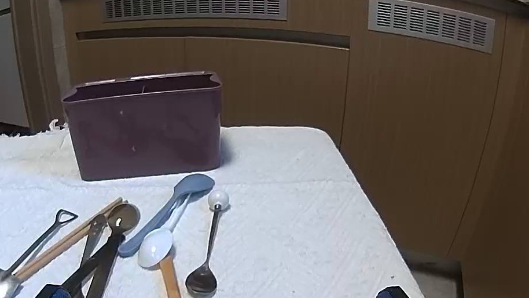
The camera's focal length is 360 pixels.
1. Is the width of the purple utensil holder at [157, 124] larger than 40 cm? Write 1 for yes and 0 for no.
0
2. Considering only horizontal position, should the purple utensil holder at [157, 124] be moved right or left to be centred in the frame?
right
